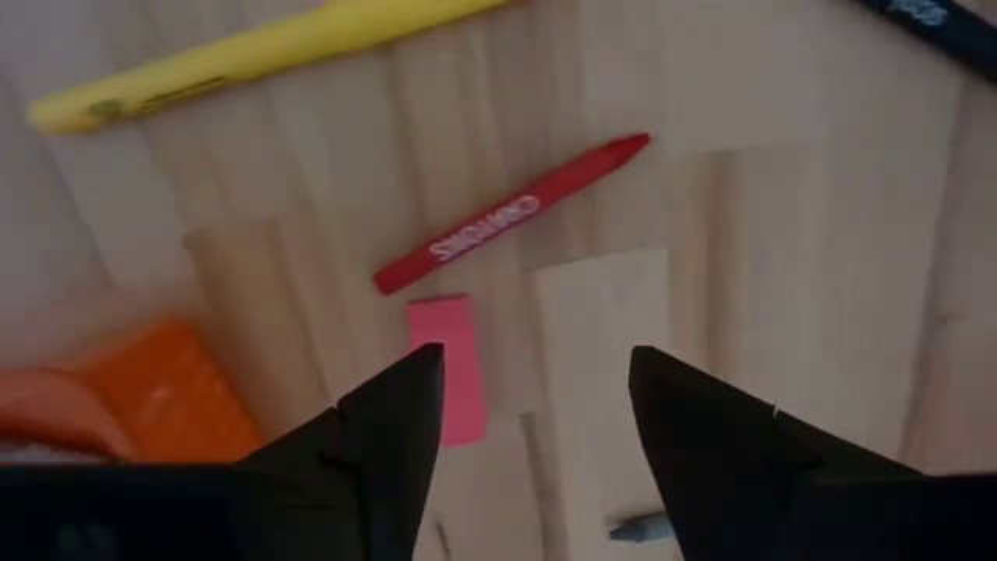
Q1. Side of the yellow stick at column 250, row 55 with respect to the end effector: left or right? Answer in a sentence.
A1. With respect to the fingers, the yellow stick at column 250, row 55 is located on the left.

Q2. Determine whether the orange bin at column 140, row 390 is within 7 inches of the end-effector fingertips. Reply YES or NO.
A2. YES

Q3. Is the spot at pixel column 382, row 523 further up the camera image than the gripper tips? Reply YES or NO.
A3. NO.

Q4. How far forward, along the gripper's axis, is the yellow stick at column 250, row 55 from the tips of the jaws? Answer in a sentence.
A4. The along-axis distance from the fingertips to the yellow stick at column 250, row 55 works out to 3.3 centimetres.

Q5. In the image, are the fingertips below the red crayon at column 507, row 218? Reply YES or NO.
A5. YES.

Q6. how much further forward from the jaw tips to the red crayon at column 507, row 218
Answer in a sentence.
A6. The along-axis distance from the fingertips to the red crayon at column 507, row 218 works out to 4.5 centimetres.

